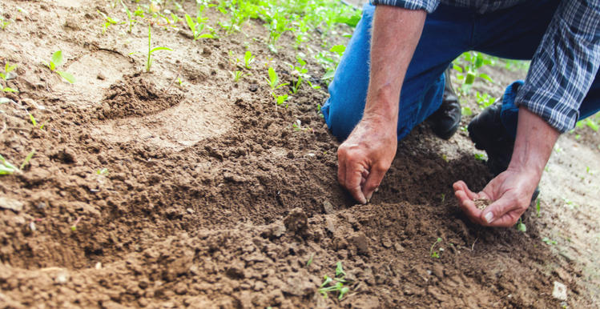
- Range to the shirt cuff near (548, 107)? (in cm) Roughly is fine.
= 76
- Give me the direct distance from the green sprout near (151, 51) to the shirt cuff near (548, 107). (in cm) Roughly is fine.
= 77
